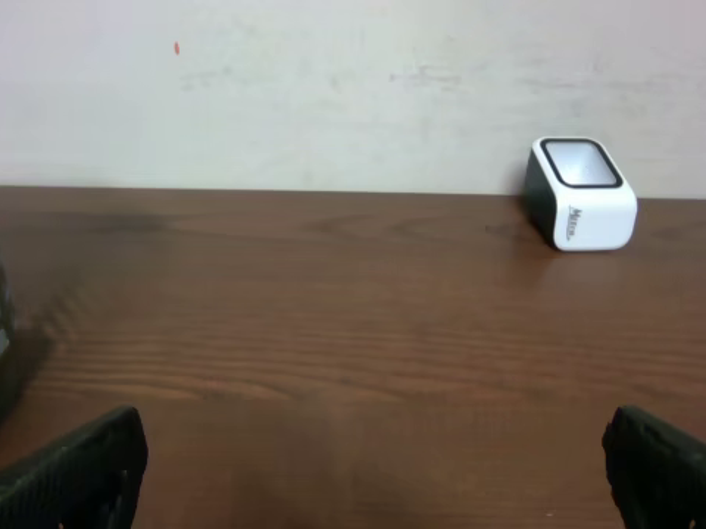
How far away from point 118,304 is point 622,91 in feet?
1.946

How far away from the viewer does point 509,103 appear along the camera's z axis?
56.6 centimetres

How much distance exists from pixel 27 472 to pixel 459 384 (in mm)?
295

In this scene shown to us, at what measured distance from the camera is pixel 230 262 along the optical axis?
1.539 feet

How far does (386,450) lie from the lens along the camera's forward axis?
0.943 feet

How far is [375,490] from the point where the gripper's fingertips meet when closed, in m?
0.193

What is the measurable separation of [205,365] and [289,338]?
0.211ft

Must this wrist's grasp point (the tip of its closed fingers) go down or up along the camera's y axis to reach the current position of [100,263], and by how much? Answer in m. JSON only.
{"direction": "up", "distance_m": 0.035}

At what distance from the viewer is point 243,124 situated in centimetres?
58.1

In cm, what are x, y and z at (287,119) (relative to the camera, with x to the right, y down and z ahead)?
(-7.8, -17.4, 57.8)

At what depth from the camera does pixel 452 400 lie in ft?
1.051

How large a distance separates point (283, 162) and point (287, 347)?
0.310 metres

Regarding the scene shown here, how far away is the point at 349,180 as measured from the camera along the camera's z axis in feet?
2.023

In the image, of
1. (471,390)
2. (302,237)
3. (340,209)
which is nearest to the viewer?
(471,390)

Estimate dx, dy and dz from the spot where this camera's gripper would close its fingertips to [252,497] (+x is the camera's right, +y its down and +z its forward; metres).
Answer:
(-0.058, 0.094, 0.167)

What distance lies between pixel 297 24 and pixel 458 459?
1.530ft

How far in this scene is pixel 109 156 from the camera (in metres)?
0.605

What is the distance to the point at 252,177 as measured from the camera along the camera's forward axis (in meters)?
0.615

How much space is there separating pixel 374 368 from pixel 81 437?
0.277 m

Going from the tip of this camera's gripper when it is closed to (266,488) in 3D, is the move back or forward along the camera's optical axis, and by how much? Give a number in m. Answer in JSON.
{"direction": "forward", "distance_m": 0.171}

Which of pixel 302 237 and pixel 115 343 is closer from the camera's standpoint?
pixel 115 343

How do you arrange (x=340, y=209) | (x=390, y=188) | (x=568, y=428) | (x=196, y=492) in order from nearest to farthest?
(x=196, y=492), (x=568, y=428), (x=340, y=209), (x=390, y=188)

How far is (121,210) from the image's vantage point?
56.2 cm

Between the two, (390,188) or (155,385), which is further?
(390,188)

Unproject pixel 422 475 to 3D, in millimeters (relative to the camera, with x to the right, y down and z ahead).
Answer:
(40, 122, 273)

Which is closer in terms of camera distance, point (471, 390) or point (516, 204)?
point (471, 390)

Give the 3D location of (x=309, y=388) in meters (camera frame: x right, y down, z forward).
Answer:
(-0.030, 0.085, 0.329)
